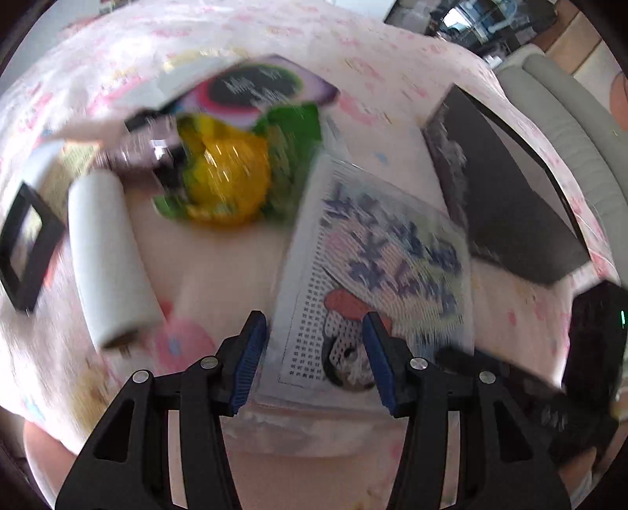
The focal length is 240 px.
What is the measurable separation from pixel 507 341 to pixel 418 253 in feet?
0.57

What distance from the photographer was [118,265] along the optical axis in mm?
88

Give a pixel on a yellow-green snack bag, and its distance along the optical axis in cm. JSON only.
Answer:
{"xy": [232, 172], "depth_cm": 12.5}

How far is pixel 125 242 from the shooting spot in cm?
9.7

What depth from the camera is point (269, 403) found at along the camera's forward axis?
10.6cm

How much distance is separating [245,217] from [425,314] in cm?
14.2

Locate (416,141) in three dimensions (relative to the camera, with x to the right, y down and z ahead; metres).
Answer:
(0.161, -0.176, 0.318)

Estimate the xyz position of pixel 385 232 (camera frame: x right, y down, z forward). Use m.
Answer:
(0.054, -0.017, 0.172)

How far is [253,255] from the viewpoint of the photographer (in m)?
0.14

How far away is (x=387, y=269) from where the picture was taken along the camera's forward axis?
0.16 meters

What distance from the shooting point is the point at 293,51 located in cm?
35.0

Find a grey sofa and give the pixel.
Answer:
[568,130]

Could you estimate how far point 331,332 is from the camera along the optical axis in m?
0.13

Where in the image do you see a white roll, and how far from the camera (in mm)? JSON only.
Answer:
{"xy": [110, 258], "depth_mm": 86}

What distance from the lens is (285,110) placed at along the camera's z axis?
169 mm

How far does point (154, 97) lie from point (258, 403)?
0.29 m

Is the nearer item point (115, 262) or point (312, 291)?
point (115, 262)

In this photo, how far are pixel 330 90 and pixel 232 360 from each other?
0.856ft

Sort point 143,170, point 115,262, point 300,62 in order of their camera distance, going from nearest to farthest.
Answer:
point 115,262 < point 143,170 < point 300,62

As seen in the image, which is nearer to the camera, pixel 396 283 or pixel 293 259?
pixel 293 259

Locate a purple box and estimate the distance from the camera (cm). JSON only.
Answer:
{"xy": [255, 90], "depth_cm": 19.3}
